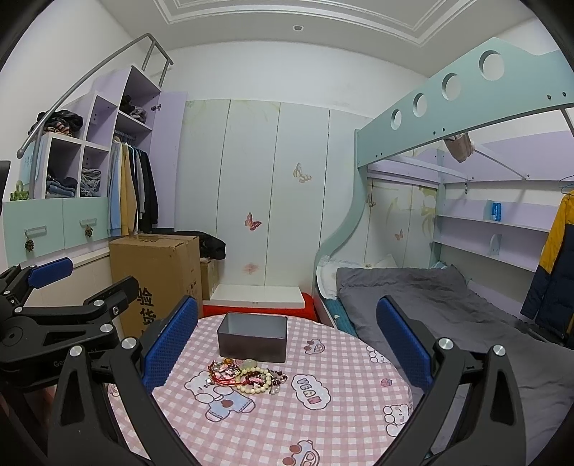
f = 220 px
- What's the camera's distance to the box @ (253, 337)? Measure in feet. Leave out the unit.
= 1.3
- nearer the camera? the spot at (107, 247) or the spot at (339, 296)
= spot at (107, 247)
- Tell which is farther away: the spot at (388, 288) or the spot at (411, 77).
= spot at (411, 77)
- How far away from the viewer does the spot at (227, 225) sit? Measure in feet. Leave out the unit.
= 5.3
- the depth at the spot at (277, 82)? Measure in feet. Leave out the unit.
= 5.0
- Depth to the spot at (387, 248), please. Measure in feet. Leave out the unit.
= 5.7
